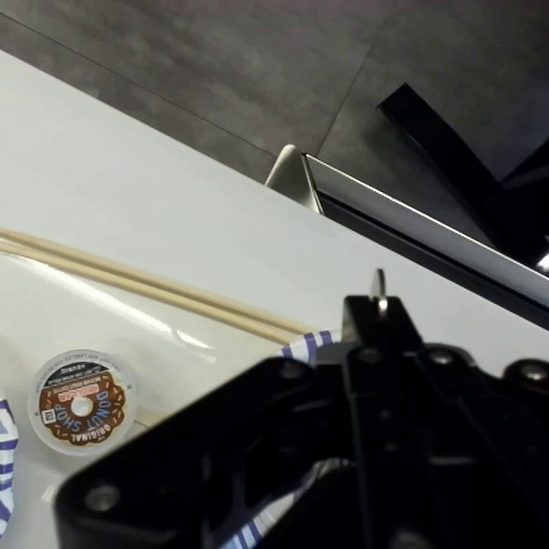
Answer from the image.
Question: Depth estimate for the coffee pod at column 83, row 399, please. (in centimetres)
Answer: The camera is 26.1 cm from the coffee pod at column 83, row 399.

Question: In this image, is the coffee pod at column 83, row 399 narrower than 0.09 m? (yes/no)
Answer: Yes.

